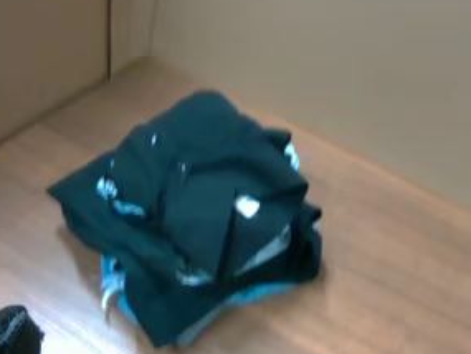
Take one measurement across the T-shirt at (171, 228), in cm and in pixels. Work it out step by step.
Real size ≈ 25.2 cm
Edge pixels: (102, 264), (299, 163)
Size in the image = √((299 - 102)² + (264 - 163)²) = 221 px
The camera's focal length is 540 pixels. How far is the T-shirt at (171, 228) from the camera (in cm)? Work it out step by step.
Distance from the camera = focal length × real size / size in the image = 540 × 25.2 / 221 = 61.6 cm
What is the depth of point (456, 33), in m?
0.75
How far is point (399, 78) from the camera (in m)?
0.83
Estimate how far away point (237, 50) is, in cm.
94.1
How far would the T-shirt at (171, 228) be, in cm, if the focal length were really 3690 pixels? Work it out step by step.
Distance from the camera = focal length × real size / size in the image = 3690 × 25.2 / 221 = 420.8 cm
